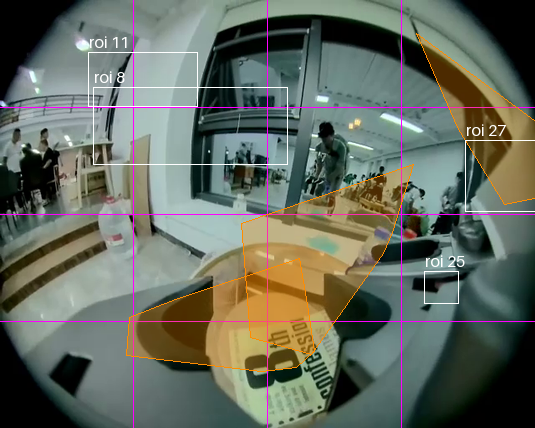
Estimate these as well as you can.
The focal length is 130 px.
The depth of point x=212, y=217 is 852 mm.
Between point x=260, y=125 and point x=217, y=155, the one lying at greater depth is point x=217, y=155.
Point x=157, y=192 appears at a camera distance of 889 mm.
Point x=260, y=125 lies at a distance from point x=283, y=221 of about 680 mm.
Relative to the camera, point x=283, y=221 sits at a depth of 853 mm.
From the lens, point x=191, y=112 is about 763 mm away.
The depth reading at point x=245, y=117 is 740 mm.
